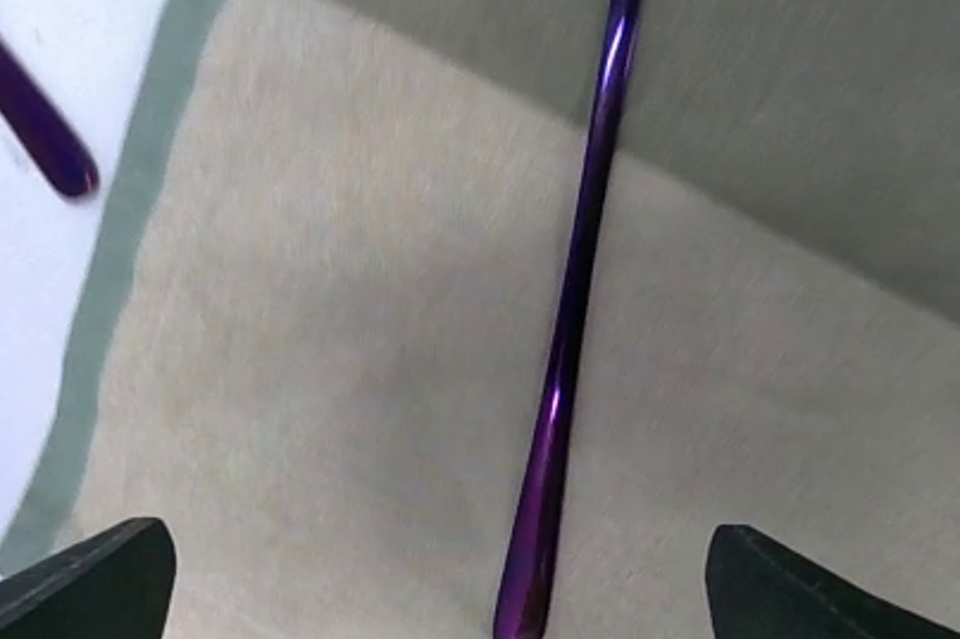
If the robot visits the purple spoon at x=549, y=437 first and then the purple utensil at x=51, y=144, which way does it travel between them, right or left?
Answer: left
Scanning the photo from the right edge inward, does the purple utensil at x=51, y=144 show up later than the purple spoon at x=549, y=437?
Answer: yes
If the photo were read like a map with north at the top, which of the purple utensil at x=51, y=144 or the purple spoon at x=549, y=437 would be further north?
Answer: the purple utensil
